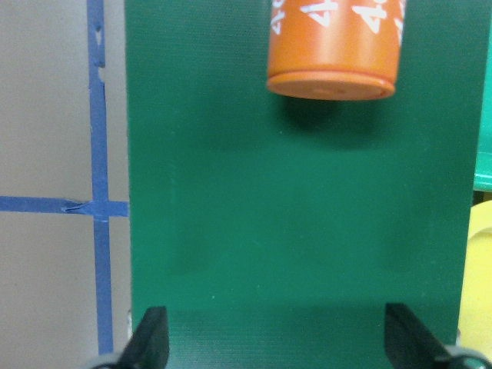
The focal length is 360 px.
From the current fingertip position, the belt at <269, 231> is reached by moving 0.2 cm to the left, 3.7 cm up and 0.1 cm forward.
